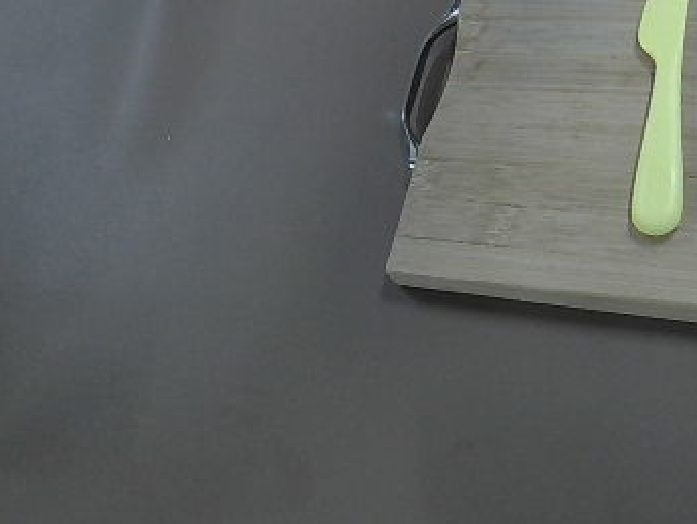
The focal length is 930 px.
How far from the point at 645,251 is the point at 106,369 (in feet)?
0.946

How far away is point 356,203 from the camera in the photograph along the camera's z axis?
50.0cm

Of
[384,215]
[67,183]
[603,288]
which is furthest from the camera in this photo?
[67,183]

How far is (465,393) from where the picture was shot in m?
0.432

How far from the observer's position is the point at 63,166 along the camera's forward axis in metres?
0.592

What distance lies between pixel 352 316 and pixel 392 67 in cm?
15.2

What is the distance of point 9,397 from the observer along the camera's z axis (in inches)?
20.80

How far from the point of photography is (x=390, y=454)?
433mm

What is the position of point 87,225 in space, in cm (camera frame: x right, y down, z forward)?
(-15.3, -2.2, 56.3)

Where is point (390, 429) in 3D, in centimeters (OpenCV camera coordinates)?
(2.0, 7.9, 43.8)

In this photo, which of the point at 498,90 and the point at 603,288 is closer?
the point at 603,288

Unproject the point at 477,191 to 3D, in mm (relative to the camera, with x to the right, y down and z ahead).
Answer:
(64, -35, 457)

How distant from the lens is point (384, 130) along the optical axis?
1.686ft

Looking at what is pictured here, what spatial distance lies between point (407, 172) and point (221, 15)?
187 millimetres

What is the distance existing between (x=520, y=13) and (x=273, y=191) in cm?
16.6

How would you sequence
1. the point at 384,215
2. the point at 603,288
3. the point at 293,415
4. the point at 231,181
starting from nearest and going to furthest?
the point at 603,288 < the point at 293,415 < the point at 384,215 < the point at 231,181

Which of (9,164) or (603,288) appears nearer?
(603,288)

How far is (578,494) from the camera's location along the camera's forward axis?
394mm

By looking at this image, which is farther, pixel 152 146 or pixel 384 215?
pixel 152 146

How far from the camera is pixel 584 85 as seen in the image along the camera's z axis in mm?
460

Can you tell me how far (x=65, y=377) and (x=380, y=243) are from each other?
18.8cm

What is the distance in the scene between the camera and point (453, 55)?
0.516 m

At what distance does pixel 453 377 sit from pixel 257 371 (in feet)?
0.339
